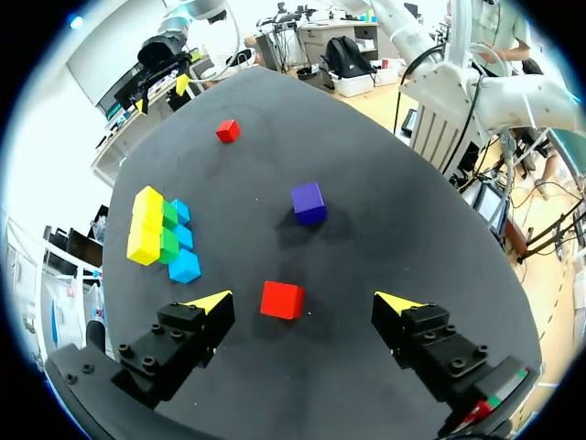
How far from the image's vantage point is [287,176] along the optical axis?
0.251m

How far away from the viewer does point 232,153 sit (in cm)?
30.2

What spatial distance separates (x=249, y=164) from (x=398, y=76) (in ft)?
8.026

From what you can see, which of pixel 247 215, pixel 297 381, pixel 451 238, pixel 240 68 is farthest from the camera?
pixel 240 68

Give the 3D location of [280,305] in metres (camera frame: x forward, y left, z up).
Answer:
(0.153, 0.018, -0.069)

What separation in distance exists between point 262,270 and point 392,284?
0.136 metres

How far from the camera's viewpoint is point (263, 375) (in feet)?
0.497

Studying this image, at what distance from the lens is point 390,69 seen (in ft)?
4.626

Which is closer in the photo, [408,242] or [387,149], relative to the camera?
[408,242]

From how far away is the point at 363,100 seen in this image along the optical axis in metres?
1.488

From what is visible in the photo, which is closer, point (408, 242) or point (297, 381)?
point (297, 381)

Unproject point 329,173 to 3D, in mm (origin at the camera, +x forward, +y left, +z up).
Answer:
(239, -35, 64)

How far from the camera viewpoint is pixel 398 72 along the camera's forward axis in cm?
153.5

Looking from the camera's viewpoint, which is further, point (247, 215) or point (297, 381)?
point (247, 215)

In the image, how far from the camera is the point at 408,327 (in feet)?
0.199

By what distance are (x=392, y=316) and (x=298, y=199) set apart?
0.474 feet

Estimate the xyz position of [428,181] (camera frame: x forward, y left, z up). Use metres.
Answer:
(0.204, -0.162, 0.054)

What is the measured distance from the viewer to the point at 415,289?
0.159 meters

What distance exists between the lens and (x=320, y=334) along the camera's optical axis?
0.533 ft

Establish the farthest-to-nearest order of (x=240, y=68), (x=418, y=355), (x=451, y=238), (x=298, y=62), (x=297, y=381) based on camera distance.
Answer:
(x=298, y=62)
(x=240, y=68)
(x=451, y=238)
(x=297, y=381)
(x=418, y=355)

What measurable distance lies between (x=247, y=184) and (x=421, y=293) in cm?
25.4

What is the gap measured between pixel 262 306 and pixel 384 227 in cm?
14.5

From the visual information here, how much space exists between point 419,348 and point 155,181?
0.496m
